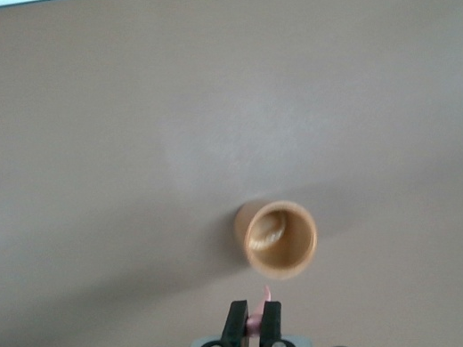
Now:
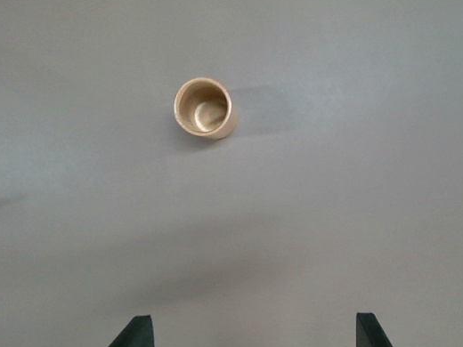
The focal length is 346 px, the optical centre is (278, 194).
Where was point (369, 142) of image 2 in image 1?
[428, 235]
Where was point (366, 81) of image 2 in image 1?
[421, 169]
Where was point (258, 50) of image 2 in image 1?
[306, 145]
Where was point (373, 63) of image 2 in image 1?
[427, 150]
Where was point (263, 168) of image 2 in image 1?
[320, 280]
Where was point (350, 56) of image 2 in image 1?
[403, 144]
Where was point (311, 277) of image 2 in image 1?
out of view
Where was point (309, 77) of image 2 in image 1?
[363, 171]
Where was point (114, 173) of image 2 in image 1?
[135, 313]
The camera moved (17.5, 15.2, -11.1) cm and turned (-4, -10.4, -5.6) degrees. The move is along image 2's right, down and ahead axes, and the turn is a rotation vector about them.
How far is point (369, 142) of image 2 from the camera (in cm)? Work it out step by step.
Match in image 1: (428, 235)
Lens distortion: small
Corrected for the turn = (428, 235) rotated by (4, 10.4, 5.6) degrees = (504, 233)
Parallax in x = 504 − 369 = 135 px
Pixels from centre = 504 − 278 = 226 px
Depth = (focal length × move right − pixels from centre × move ahead) / parallax = (346 × 17.5 − 226 × (-11.1)) / 135 = (6055 − (-2508.6)) / 135 = 8563.6 / 135 = 63.4 cm
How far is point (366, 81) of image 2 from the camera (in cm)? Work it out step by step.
Match in image 1: (421, 169)
Lens distortion: small
Corrected for the turn = (421, 169) rotated by (4, 10.4, 5.6) degrees = (506, 160)
Parallax in x = 506 − 366 = 140 px
Pixels from centre = 506 − 278 = 228 px
Depth = (focal length × move right − pixels from centre × move ahead) / parallax = (346 × 17.5 − 228 × (-11.1)) / 140 = (6055 − (-2530.8)) / 140 = 8585.8 / 140 = 61.3 cm
